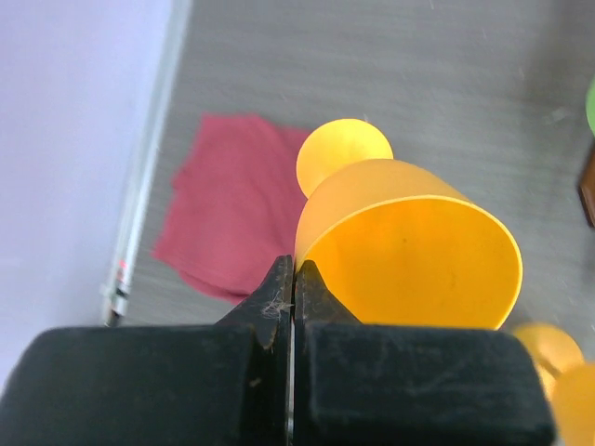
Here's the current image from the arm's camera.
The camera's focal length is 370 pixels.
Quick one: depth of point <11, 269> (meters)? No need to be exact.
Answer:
0.37 m
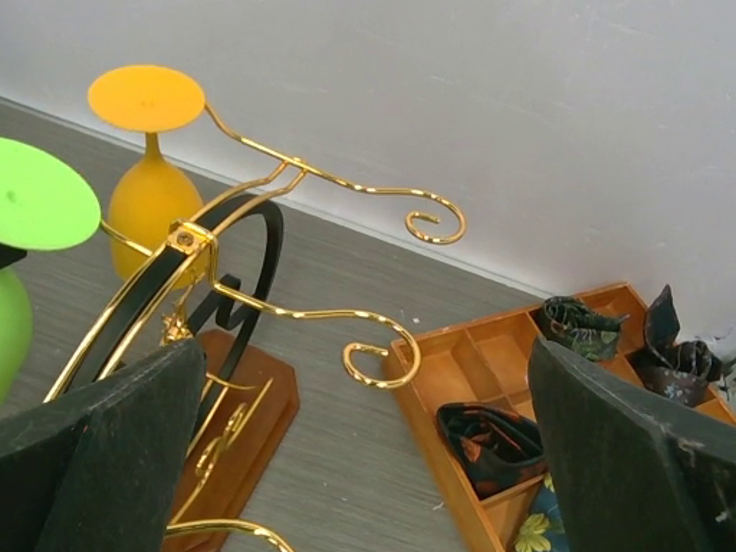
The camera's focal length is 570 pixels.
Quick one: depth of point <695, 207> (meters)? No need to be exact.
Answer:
0.61 m
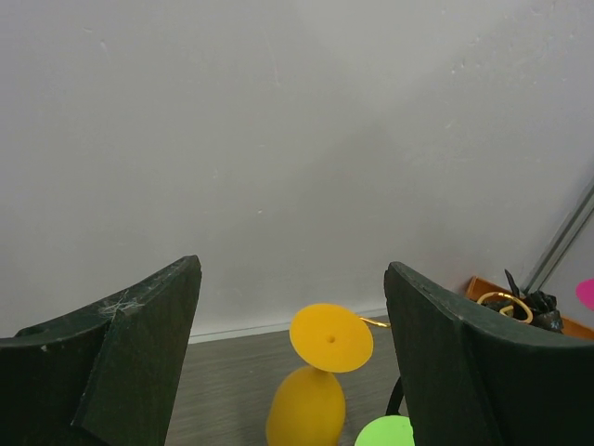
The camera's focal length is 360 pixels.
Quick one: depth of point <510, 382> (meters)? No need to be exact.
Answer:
0.06 m
